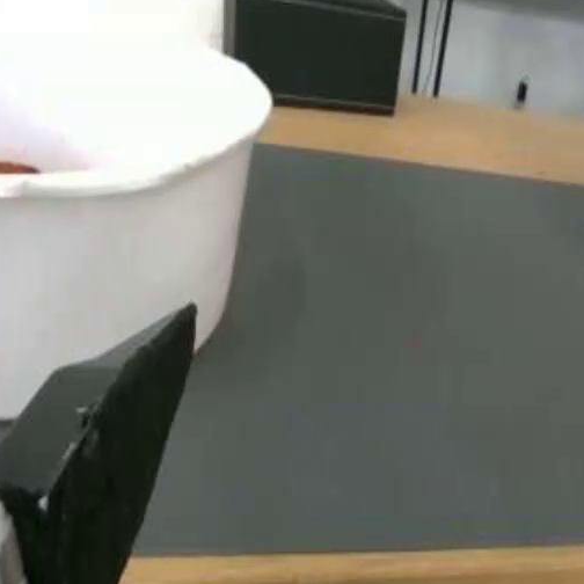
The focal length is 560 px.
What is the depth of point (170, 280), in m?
0.25
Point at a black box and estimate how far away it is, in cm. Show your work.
Position in the image: (321, 44)
Opposite edges: (224, 32), (400, 57)
Span in pixels = √((400 - 224)² + (57 - 32)²) = 178 px
Physical span ≈ 20.7 cm
Depth = focal length · physical span / span in pixels = 560 · 20.7 / 178 = 65.1 cm
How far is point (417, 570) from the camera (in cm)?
23.4
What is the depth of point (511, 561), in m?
0.24
